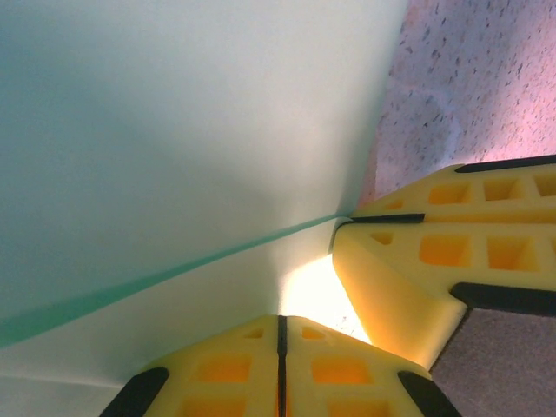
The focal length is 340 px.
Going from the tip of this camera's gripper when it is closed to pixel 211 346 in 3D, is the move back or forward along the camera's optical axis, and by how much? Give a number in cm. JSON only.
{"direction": "back", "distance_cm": 2.1}

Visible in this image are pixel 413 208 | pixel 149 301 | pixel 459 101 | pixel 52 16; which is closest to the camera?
pixel 52 16

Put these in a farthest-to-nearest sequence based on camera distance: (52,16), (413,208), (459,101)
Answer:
1. (459,101)
2. (413,208)
3. (52,16)

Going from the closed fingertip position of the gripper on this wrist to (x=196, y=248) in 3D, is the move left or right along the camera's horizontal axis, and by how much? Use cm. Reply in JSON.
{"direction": "left", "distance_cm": 1.7}

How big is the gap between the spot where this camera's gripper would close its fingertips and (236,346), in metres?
0.024

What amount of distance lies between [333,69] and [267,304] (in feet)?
0.193

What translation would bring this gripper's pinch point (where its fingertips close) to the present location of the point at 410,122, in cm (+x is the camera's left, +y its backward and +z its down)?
(-3.8, -0.6, -6.0)

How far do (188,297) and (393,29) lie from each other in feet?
0.246

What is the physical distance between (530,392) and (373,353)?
29 millimetres

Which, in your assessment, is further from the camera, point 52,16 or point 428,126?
point 428,126

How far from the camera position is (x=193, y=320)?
72 millimetres

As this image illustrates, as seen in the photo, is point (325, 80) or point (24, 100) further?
point (325, 80)

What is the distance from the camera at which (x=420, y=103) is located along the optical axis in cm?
9.9

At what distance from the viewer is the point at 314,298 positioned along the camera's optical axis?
0.340 feet

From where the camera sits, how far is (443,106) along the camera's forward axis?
108 mm

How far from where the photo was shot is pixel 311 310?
10.6cm

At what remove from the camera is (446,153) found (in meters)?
0.125

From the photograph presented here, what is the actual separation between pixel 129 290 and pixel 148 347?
14mm

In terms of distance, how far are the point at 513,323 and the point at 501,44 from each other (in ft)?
0.343

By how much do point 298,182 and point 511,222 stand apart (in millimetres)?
49

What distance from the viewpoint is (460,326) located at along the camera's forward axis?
61mm

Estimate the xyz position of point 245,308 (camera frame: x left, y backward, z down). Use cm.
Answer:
(0.8, -8.3, 2.5)

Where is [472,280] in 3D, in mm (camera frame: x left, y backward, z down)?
(-36, -63, 14)

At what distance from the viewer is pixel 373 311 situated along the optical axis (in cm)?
8.3

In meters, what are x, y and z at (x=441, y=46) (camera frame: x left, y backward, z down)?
(-0.046, -0.093, -0.045)

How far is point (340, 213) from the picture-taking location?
9.4 cm

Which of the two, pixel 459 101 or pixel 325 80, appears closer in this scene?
pixel 325 80
